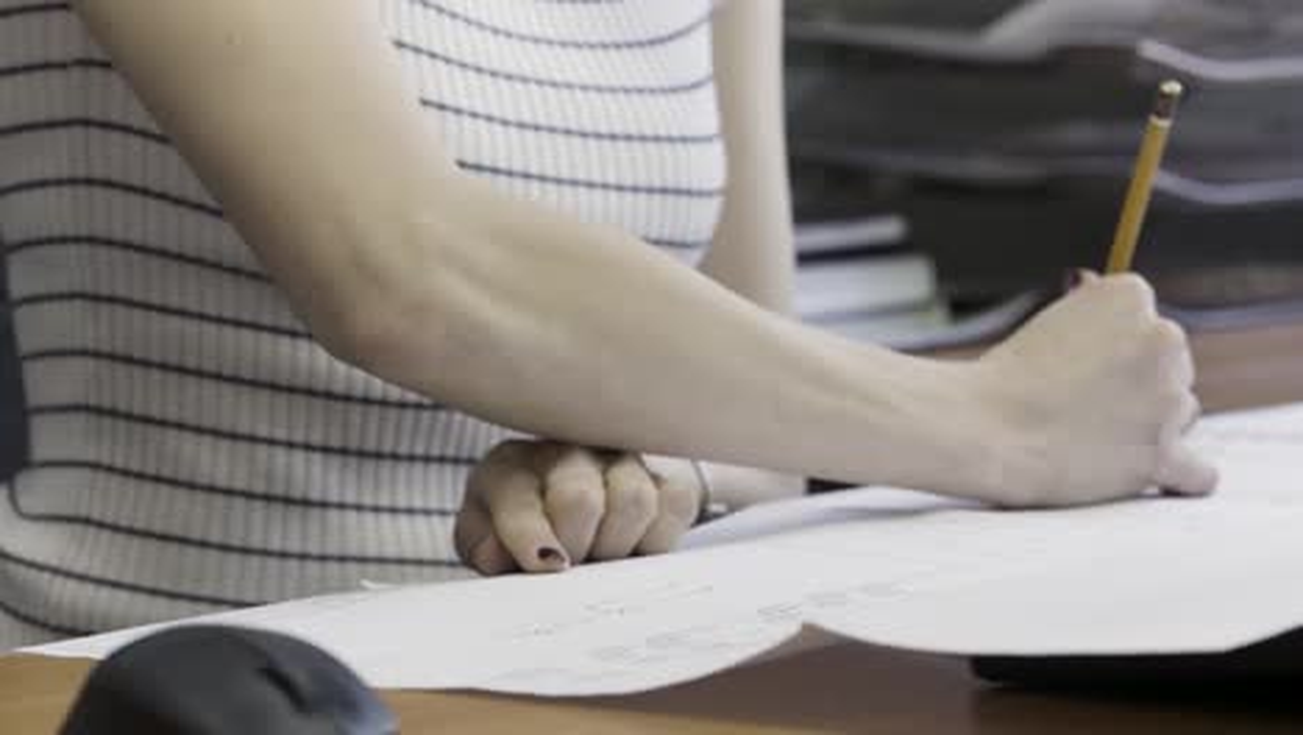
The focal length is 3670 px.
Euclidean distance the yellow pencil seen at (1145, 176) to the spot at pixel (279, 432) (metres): 0.36
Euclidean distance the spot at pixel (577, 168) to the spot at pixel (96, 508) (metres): 0.24
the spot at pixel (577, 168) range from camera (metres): 1.52
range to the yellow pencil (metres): 1.41
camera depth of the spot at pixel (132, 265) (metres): 1.46
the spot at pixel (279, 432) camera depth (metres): 1.46
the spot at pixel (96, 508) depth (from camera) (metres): 1.47
